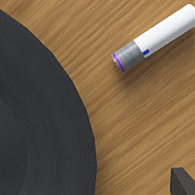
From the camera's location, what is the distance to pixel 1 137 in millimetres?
141

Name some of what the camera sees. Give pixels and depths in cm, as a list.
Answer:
- battery [156, 37]: 12.4 cm

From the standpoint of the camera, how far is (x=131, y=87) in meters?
0.140

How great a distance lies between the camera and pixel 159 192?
154 mm

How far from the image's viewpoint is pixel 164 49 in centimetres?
13.5

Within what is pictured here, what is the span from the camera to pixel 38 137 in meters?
0.137

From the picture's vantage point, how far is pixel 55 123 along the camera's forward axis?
130mm

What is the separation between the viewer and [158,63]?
0.449 ft
